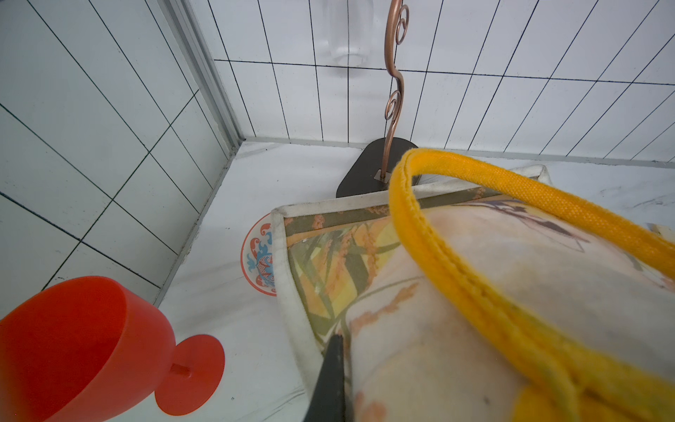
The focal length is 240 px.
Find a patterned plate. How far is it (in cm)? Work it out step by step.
Pixel: (259, 263)
Edges: (255, 224), (259, 291)
Apparent span = √((259 - 255)² + (291 - 224)²) = 67 px
Physical span ≈ 8.4 cm
Distance = focal length × physical span / apparent span = 240 × 8.4 / 67 = 30.1 cm
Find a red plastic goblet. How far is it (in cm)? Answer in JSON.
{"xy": [72, 346], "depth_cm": 18.1}
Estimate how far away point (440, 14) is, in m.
0.339
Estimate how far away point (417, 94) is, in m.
0.427
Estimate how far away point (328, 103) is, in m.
0.450
